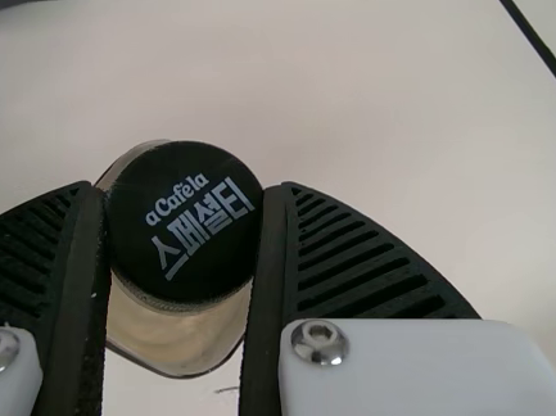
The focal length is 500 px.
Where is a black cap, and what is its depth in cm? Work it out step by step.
Location: (184, 204)
Opposite edges: (183, 141), (183, 304)
Size in the image = 304 - 141 = 163 px
True size ~ 3.9 cm
Distance = focal length * true size / size in the image = 500 * 3.9 / 163 = 12.0 cm
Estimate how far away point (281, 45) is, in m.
0.437
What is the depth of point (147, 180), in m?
0.119
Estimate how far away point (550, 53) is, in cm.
50.7
